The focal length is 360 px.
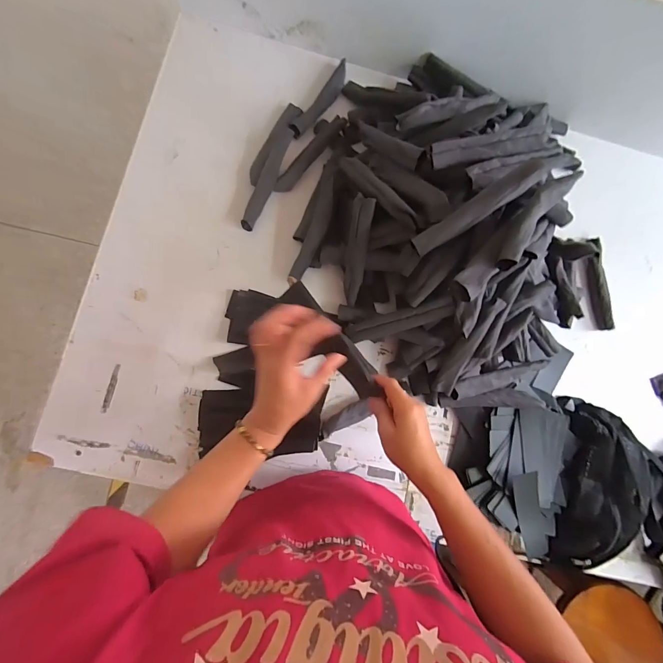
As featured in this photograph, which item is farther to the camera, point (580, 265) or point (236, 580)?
point (580, 265)

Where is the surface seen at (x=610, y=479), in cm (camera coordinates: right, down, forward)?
(48.2, 25.6, 63.6)

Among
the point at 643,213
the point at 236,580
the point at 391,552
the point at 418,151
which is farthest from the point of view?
the point at 643,213

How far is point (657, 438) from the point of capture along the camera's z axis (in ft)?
2.527

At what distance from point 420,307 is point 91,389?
0.556 metres

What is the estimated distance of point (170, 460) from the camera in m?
0.595

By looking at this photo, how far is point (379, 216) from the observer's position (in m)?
0.584

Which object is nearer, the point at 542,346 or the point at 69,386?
the point at 69,386

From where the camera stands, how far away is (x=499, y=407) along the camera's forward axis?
651 millimetres

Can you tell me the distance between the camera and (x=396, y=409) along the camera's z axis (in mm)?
459

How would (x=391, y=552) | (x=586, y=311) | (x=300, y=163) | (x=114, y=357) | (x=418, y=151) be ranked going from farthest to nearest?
(x=586, y=311)
(x=300, y=163)
(x=114, y=357)
(x=418, y=151)
(x=391, y=552)

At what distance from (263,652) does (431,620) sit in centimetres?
12.3

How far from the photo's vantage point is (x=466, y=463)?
645 millimetres

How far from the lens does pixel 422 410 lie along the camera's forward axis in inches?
17.86

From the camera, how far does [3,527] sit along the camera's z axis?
3.703 feet

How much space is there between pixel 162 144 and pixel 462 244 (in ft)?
1.840

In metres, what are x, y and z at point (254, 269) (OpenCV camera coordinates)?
(-0.143, -0.114, 0.655)

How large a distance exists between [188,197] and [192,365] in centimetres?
31.0

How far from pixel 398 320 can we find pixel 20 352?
1618 mm

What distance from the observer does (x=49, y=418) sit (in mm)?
576

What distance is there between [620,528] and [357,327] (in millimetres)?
547

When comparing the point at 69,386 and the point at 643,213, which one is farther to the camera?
the point at 643,213

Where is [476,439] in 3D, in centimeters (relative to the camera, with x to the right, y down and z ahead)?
(25.6, 19.1, 64.7)
